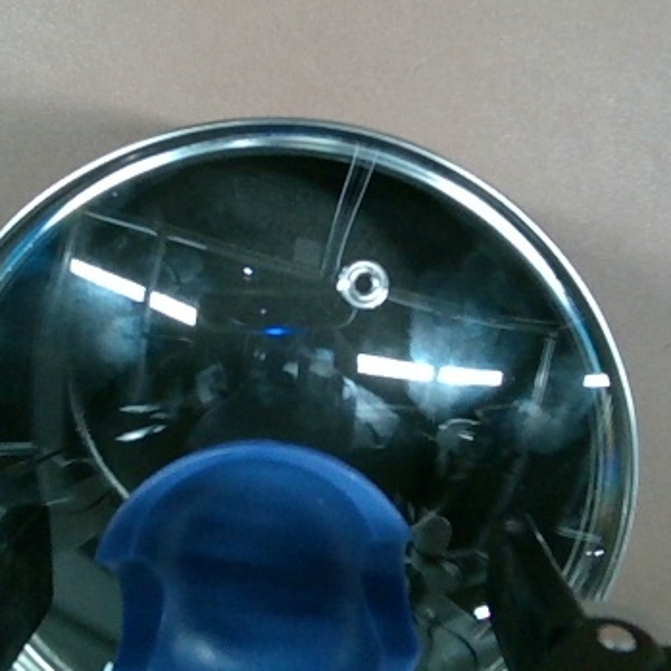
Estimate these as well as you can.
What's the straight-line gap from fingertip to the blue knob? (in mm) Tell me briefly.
The straight-line distance between the gripper tips and the blue knob is 29 mm.

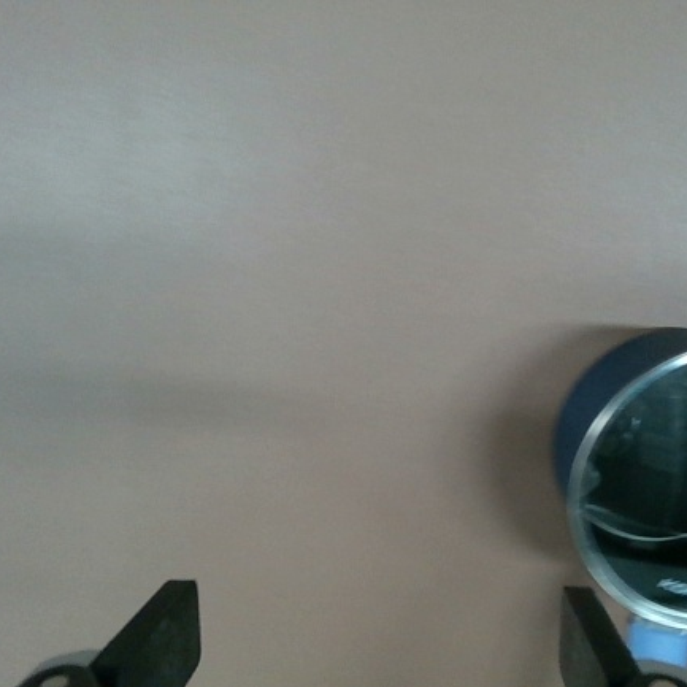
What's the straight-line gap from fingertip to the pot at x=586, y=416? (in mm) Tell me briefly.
The straight-line distance between the gripper tips and the pot at x=586, y=416 is 214 mm.

